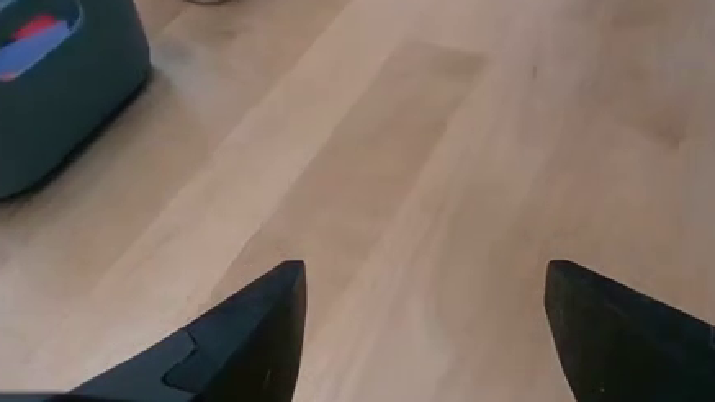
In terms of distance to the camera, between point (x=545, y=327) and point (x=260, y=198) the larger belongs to point (x=260, y=198).
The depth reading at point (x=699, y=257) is 19 centimeters.
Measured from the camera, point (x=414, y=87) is 26 centimeters away.
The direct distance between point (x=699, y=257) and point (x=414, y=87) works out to 14 centimeters.
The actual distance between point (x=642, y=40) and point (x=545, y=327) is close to 17 centimeters.
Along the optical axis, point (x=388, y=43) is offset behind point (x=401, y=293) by 9 centimeters.
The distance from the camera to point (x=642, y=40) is 26 centimeters.
